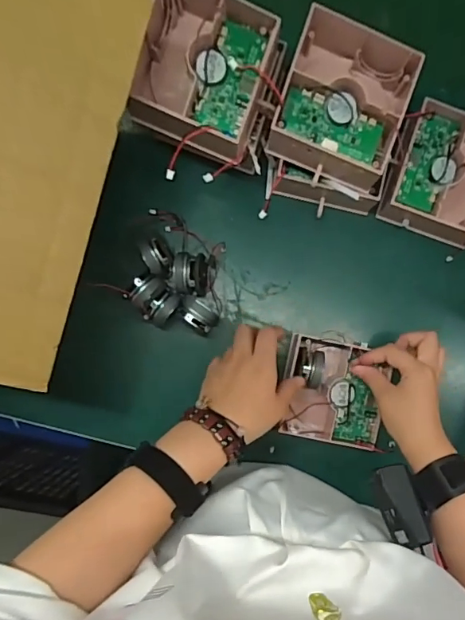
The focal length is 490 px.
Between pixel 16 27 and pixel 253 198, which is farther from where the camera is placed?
pixel 253 198

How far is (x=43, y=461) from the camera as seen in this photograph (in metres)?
1.035

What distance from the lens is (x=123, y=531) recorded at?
313mm

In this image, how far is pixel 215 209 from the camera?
1.696 ft

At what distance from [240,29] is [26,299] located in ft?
0.901

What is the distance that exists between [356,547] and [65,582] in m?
0.196

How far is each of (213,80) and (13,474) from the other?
0.816 metres

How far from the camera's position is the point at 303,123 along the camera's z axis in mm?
446

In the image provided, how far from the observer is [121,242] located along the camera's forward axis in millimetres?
515

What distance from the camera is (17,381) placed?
37.9 centimetres

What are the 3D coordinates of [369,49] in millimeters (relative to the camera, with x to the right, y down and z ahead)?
(118, -207, 451)

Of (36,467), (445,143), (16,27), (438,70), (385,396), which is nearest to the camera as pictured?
(16,27)

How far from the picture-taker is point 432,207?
49.0cm

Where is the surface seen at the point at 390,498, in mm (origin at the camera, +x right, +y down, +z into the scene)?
(131, 157, 368)

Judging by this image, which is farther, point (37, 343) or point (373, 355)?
point (373, 355)

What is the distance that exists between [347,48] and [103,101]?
0.212m

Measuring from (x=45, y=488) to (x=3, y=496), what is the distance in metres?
0.078

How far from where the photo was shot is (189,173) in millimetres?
511

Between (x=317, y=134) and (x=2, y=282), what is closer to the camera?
(x=2, y=282)

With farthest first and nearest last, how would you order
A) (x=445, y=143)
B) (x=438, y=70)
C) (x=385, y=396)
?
1. (x=438, y=70)
2. (x=445, y=143)
3. (x=385, y=396)

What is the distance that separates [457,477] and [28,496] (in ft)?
2.573

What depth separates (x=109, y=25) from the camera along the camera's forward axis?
38.2cm

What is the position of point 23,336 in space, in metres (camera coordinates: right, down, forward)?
(-0.151, 0.026, 0.376)
